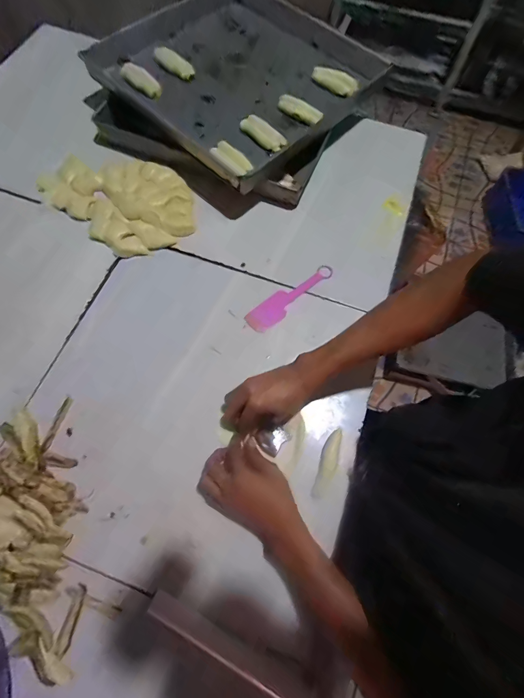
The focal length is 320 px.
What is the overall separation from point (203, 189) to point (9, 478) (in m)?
0.579

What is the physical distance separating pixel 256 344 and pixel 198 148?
0.378 meters

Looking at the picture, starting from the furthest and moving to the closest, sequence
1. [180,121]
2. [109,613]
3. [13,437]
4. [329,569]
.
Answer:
[180,121], [13,437], [109,613], [329,569]

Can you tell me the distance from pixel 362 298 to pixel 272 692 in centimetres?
70.7

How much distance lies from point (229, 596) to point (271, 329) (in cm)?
38.3

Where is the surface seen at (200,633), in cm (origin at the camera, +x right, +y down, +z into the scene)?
(-7.3, 34.0, 38.6)

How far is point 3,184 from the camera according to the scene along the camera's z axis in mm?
797

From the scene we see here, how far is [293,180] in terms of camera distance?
66.3 cm

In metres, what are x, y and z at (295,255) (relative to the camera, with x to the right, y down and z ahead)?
(0.084, -0.231, 0.803)

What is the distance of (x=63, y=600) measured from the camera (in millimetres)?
405

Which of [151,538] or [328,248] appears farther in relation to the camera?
[328,248]

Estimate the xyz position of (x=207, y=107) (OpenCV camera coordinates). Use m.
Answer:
(-0.110, -0.489, 0.657)

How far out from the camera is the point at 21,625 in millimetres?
388

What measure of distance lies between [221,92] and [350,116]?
30.1cm

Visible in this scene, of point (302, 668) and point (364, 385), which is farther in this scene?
point (364, 385)

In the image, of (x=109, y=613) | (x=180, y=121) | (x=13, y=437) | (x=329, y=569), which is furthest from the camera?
(x=180, y=121)

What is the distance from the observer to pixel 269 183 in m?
0.614

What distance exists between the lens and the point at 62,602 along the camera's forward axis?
40.4 centimetres

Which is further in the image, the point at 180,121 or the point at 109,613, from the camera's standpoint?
the point at 180,121

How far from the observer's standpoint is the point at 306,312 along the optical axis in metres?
0.561

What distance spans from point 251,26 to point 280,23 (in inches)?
2.95

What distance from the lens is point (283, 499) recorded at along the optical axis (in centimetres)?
39.8

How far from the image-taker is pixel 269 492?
39.7cm
